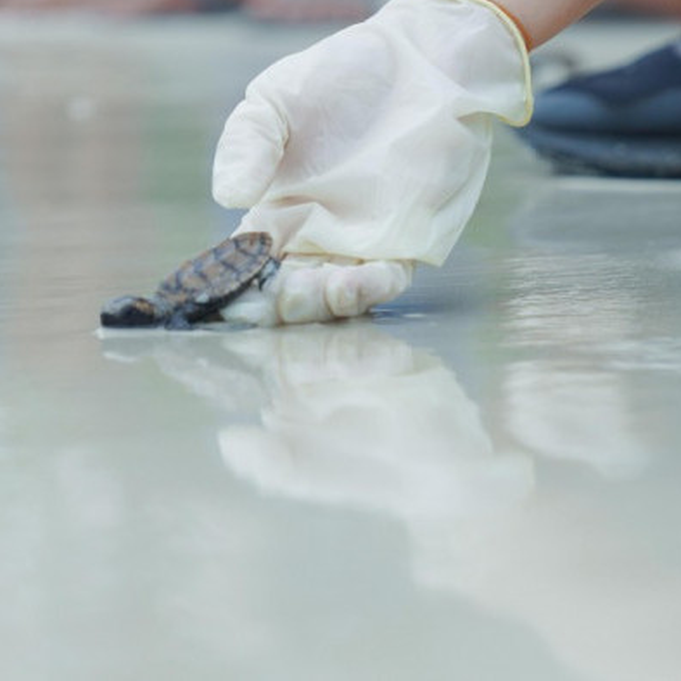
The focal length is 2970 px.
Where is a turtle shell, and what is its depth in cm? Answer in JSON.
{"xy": [216, 275], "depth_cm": 106.9}
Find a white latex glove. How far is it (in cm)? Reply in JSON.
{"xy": [372, 147], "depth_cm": 108.7}
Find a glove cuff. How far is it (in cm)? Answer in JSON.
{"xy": [498, 12], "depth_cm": 109.3}
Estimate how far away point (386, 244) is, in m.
1.08
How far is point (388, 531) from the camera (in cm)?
84.5
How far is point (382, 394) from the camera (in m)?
0.97
